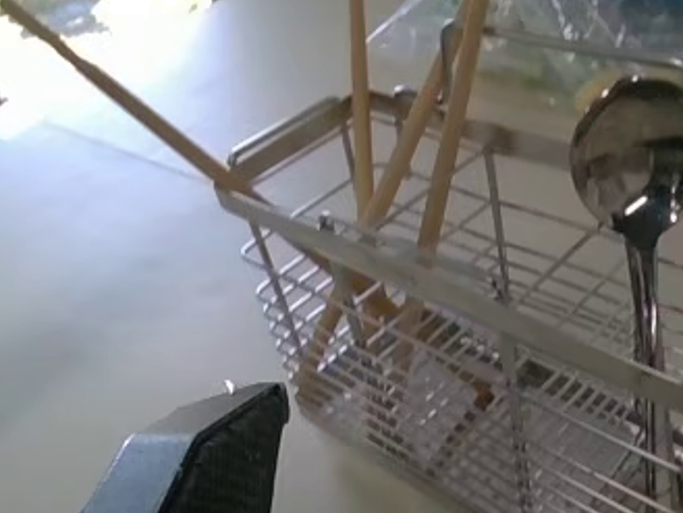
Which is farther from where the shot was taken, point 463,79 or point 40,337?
point 40,337

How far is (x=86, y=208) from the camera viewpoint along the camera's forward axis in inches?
24.83

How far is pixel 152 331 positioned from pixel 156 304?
0.086 ft

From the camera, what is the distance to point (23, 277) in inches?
22.36

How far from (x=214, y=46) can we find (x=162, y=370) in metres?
0.486

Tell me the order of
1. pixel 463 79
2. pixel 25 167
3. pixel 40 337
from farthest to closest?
pixel 25 167, pixel 40 337, pixel 463 79

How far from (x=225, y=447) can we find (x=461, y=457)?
0.281m

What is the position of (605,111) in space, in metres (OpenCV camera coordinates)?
(0.079, -0.044, 0.244)

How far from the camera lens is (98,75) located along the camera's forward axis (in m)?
0.297

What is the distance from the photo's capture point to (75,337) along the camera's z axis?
49.7cm

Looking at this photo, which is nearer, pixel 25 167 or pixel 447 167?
pixel 447 167

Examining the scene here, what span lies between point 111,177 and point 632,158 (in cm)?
50.0

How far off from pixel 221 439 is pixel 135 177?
60.1 cm

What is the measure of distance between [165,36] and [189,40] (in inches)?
1.51

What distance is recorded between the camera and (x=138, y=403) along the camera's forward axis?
0.435 metres

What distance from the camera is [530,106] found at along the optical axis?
0.598 meters

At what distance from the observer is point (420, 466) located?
0.349 m

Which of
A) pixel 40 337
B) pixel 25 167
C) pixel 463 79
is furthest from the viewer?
pixel 25 167

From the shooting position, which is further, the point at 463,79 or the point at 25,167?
the point at 25,167

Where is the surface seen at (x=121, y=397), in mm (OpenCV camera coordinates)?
(-115, 75, 442)

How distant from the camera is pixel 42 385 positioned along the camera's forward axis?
0.466m

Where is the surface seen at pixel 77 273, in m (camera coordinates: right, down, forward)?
(-0.171, 0.012, 0.558)

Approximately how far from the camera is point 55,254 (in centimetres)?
58.3
